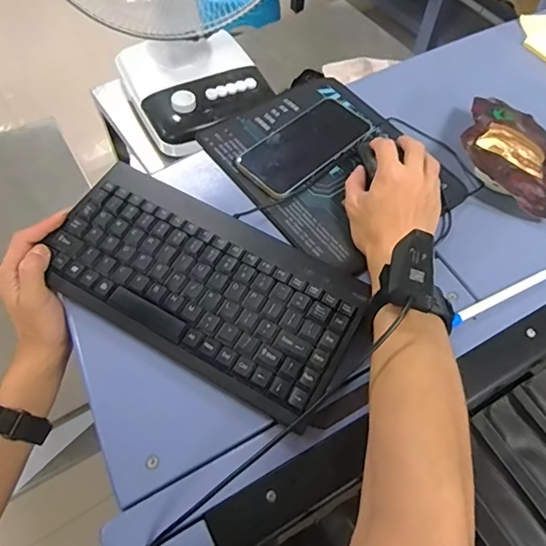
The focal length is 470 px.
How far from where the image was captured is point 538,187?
51.3 cm

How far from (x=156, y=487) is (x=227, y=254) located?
0.201 meters

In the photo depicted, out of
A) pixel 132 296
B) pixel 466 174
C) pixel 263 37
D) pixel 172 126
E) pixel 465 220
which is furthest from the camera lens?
pixel 263 37

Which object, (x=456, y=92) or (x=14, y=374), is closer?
(x=14, y=374)

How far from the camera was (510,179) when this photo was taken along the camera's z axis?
0.511 meters

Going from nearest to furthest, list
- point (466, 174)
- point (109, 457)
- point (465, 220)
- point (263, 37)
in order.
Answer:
1. point (109, 457)
2. point (465, 220)
3. point (466, 174)
4. point (263, 37)

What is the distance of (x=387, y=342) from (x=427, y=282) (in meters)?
0.052

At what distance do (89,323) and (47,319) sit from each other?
0.040m

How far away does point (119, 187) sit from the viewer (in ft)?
1.519

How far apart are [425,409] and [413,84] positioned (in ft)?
1.575

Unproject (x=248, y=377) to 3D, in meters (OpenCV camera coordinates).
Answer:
(-0.020, 0.085, 0.382)

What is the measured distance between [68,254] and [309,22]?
3.392ft

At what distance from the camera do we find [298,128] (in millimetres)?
546

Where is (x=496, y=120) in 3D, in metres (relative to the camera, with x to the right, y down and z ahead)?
(0.263, -0.180, 0.551)

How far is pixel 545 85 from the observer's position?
618 mm

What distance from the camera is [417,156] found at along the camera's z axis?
457 millimetres

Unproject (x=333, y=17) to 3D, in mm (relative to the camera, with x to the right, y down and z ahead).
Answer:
(157, -665, 1220)

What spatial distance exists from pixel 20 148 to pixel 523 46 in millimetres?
855

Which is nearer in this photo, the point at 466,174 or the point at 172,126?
the point at 466,174

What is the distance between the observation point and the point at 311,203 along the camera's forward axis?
49.9cm

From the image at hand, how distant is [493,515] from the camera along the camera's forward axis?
36.5cm

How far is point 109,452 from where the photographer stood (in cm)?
36.7

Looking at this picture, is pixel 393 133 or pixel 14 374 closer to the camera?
pixel 14 374
